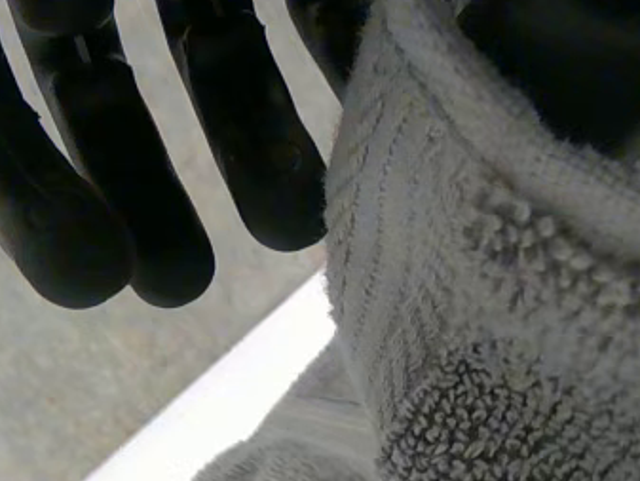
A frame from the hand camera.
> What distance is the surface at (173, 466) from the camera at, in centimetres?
Roughly 47.2 centimeters.
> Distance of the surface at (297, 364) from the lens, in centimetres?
Roughly 48.6 centimeters from the viewpoint.
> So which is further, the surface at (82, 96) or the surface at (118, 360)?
The surface at (118, 360), by depth.
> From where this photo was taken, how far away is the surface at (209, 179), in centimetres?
Roughly 62.9 centimeters from the viewpoint.
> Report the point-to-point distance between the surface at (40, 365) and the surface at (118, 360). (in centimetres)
About 6.2 centimeters apart.
